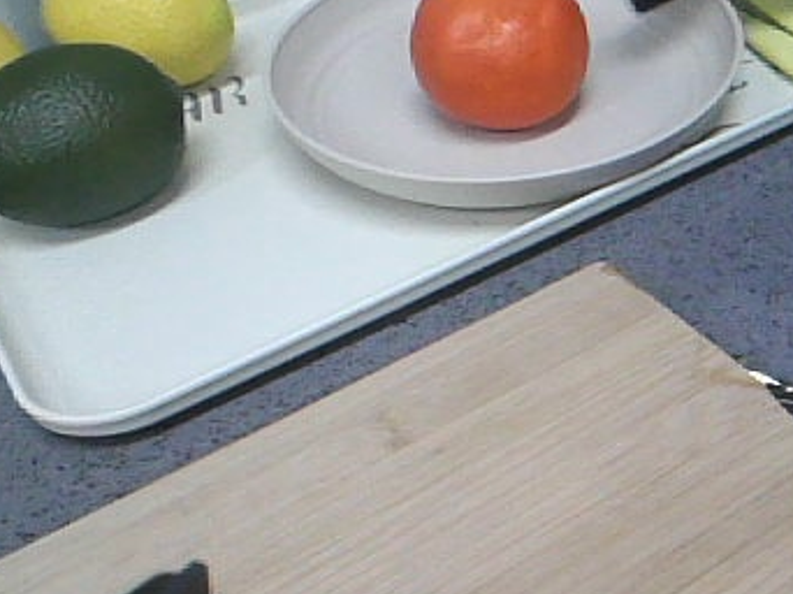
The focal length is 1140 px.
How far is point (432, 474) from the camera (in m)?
0.321
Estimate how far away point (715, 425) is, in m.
0.325
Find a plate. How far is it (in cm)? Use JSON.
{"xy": [353, 105], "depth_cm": 50.0}
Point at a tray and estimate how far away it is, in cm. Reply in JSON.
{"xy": [114, 326], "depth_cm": 39.7}
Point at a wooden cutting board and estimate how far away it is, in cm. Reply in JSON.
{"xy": [522, 569], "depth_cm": 29.4}
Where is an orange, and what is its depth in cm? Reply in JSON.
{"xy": [502, 42], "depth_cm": 43.2}
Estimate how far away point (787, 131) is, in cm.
46.6
